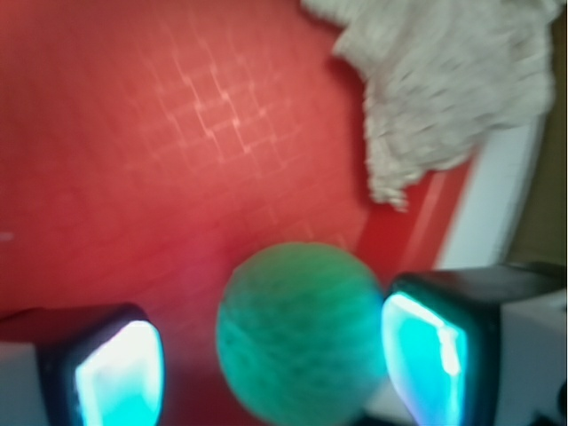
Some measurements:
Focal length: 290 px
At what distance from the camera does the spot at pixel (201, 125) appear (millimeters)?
86mm
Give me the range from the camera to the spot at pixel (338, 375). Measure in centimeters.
6.7cm
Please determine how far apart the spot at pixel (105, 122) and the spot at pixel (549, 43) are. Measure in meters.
0.135m
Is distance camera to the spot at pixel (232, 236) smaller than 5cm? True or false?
false
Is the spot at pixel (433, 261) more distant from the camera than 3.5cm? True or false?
true
